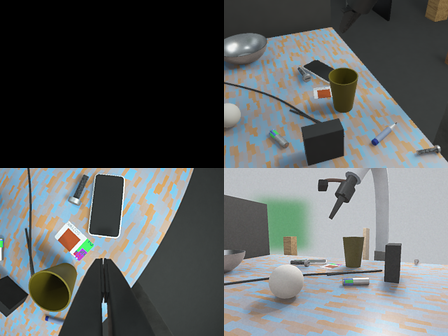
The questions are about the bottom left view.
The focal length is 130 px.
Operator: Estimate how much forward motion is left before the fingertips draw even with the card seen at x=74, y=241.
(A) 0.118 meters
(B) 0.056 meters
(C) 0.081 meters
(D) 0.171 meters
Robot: (D) 0.171 meters
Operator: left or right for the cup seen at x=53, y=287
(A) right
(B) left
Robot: (B) left
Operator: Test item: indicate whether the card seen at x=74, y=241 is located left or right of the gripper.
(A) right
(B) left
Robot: (B) left
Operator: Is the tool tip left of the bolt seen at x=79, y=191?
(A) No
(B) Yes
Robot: (A) No
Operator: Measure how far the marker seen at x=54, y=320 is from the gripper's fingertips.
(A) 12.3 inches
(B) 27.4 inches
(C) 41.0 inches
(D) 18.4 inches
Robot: (A) 12.3 inches
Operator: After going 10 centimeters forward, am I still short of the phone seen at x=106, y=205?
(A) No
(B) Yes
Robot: (B) Yes
